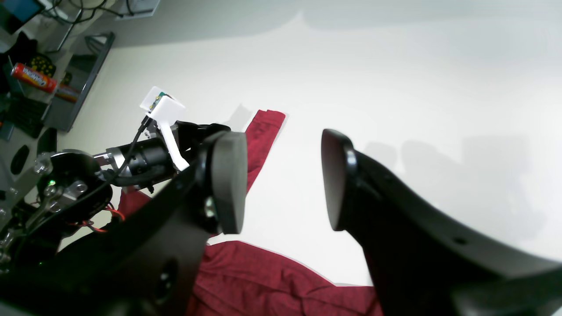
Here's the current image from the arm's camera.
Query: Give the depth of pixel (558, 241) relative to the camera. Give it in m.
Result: 0.218
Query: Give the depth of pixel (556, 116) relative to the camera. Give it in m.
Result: 0.253
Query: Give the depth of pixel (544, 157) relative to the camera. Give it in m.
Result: 0.245
